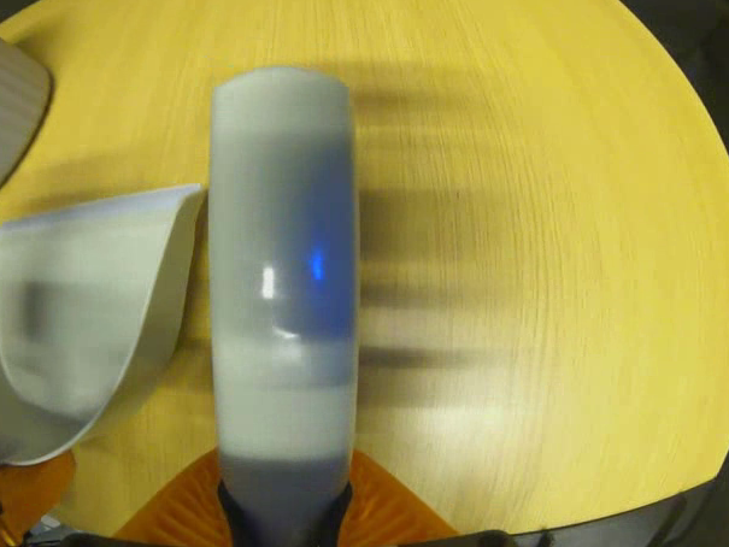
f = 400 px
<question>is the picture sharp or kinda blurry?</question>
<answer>it's fairly soft and blurry, with some bright glare spots.</answer>
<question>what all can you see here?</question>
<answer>a long pale grey object, a white scoop-shaped piece, part of another pale object, orange gripper fingers, a yellow wooden table</answer>
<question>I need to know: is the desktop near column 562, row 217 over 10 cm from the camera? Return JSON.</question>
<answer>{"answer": true}</answer>
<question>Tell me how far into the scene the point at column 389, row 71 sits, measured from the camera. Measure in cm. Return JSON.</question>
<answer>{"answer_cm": 20.3}</answer>
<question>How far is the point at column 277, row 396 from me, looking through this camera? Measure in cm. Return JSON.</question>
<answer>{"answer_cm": 8.7}</answer>
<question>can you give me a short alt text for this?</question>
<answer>a smooth pale grey object held by an orange-fingered gripper over a round yellow wood-grain table, with a white scoop-shaped piece on the left.</answer>
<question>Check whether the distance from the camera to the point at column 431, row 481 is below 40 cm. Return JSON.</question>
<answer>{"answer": true}</answer>
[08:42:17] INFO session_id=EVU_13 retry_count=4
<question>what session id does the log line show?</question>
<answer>EVU_13</answer>
